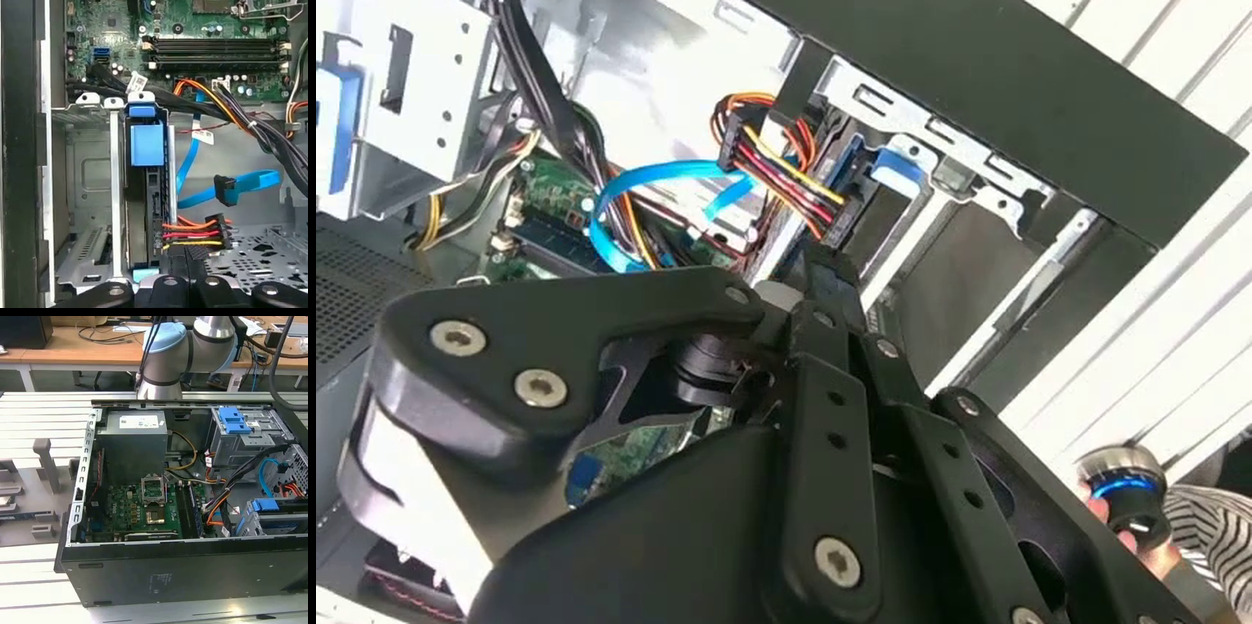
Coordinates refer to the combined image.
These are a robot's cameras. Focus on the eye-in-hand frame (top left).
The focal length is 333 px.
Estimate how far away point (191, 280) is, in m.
0.126
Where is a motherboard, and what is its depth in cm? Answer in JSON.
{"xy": [216, 4], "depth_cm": 36.5}
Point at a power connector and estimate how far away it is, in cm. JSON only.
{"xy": [222, 231], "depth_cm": 22.8}
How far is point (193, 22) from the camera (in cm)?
36.4
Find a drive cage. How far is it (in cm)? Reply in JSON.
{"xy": [116, 195], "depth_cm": 21.5}
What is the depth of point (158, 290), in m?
0.107
